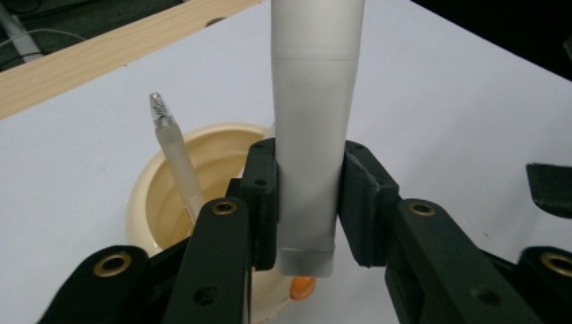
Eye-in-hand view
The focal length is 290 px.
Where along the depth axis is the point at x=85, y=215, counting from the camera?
Around 22.5 centimetres.
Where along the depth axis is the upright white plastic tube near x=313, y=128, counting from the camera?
Around 7.8 centimetres.
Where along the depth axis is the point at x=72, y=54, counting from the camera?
Around 34.7 centimetres.
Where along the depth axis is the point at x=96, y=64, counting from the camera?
Around 34.1 centimetres.
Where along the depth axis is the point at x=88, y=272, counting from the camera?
Around 5.6 centimetres.
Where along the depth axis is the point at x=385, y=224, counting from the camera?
Around 7.4 centimetres.
